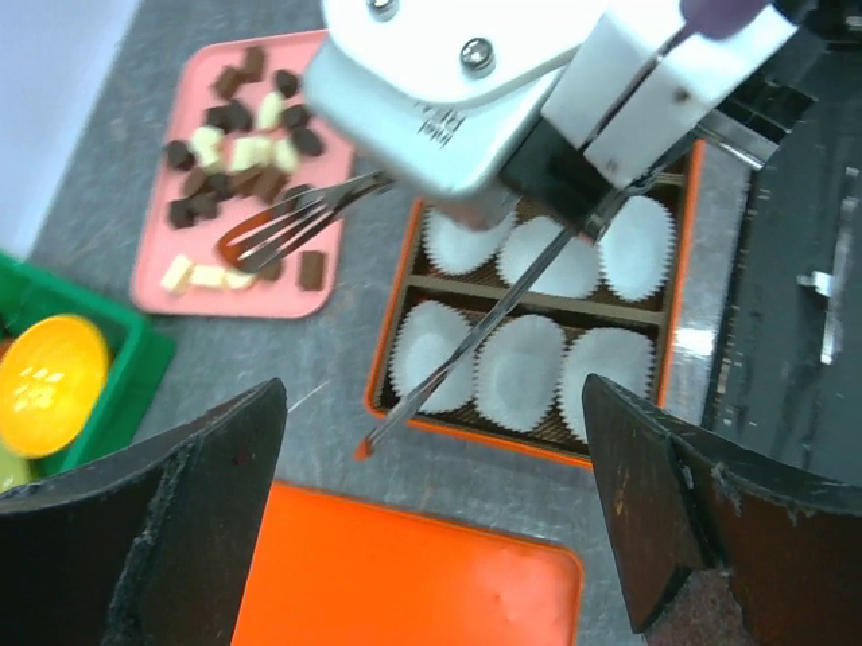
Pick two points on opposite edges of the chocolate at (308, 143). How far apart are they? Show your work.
Physical size ~ 3.7 cm
Endpoints: (294, 129), (320, 155)
Apparent size = sqrt((320 - 294)**2 + (155 - 129)**2) = 37 px
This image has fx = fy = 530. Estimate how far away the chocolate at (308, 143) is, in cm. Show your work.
Depth = focal length * physical size / apparent size = 530 * 3.7 / 37 = 53.0 cm
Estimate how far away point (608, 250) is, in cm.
38.5
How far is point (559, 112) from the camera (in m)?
0.09
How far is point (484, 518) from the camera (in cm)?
39.7
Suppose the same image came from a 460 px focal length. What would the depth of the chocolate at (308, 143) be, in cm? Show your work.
Depth = focal length * physical size / apparent size = 460 * 3.7 / 37 = 46.0 cm
